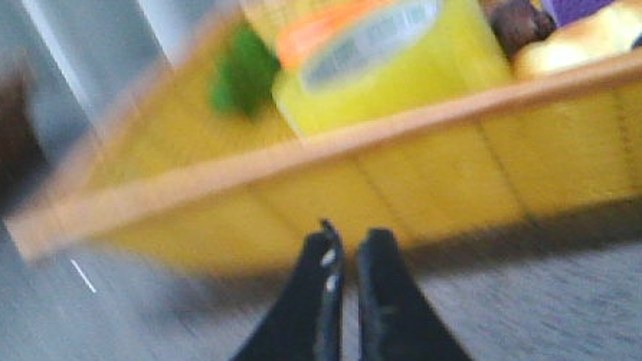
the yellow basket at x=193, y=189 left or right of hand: Left.
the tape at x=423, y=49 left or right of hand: Right.
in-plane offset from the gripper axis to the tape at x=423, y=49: Right: 3.9 cm / down: 2.3 cm.
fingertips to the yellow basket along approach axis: 13.8 cm.
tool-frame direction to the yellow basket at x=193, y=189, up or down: Down.
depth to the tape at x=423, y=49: 31.4 cm.
